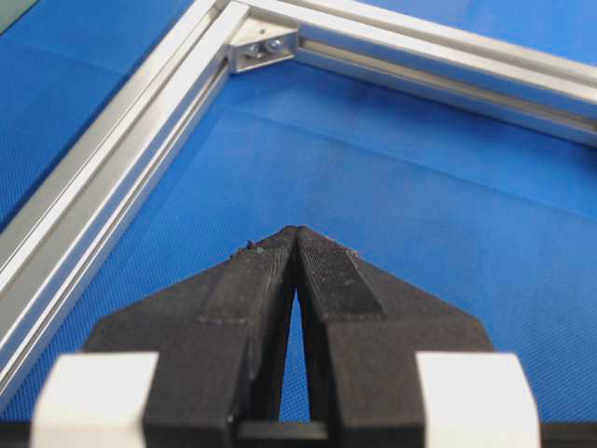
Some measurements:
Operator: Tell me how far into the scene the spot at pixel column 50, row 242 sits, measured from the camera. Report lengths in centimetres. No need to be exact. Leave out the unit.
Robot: 22
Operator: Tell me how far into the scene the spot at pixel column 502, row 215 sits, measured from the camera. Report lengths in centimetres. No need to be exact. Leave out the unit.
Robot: 27
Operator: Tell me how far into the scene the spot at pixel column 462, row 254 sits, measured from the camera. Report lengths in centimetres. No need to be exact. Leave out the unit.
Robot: 26
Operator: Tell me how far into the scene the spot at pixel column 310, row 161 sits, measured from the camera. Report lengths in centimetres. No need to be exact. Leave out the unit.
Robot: 29
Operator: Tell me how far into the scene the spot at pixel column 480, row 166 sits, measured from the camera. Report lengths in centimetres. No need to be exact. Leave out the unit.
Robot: 29
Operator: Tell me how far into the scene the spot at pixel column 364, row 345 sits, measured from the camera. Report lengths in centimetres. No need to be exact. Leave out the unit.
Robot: 7
